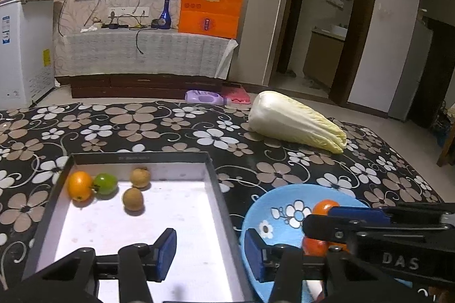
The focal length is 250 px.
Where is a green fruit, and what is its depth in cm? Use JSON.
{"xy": [105, 183], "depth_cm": 26.7}
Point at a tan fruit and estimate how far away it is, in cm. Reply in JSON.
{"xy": [133, 199], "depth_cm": 25.4}
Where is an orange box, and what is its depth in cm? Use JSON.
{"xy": [210, 9], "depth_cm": 138.2}
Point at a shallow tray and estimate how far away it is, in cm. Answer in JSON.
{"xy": [182, 199], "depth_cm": 29.4}
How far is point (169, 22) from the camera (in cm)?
163.1
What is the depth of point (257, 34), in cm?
187.2
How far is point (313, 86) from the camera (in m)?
2.957
